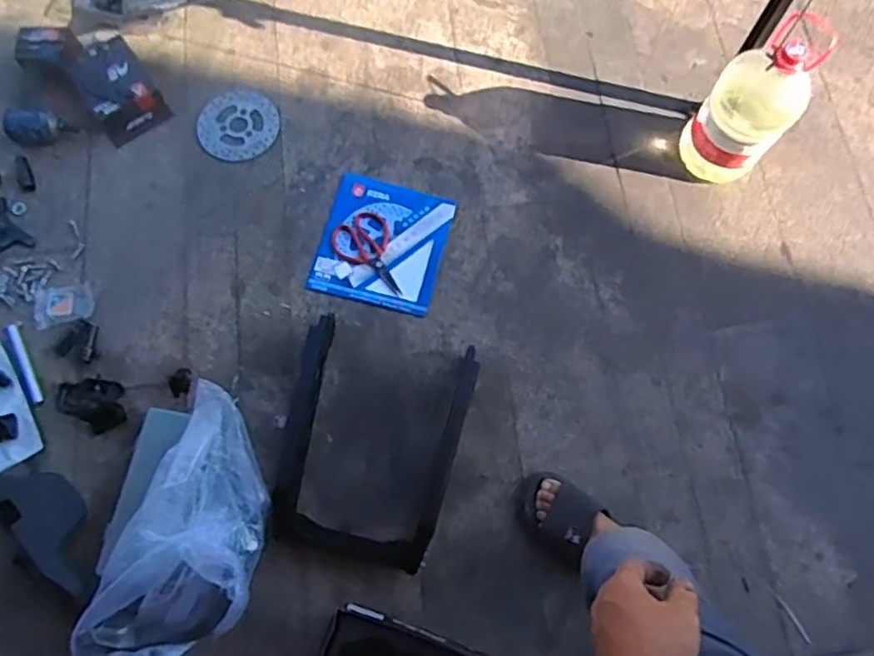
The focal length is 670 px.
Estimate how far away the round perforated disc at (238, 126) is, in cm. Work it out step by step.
Opposite edges: (195, 126), (280, 126)
Actual span ≈ 17.9 cm
Apparent span = 280 − 195 = 85 px
Distance from the camera = focal length × actual span / apparent span = 670 × 17.9 / 85 = 141.1 cm
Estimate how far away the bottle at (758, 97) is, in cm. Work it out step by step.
Opposite edges: (829, 21), (688, 171)
Actual span ≈ 38.3 cm
Apparent span = √((829 − 688)² + (171 − 21)²) = 206 px
Distance from the camera = focal length × actual span / apparent span = 670 × 38.3 / 206 = 124.6 cm
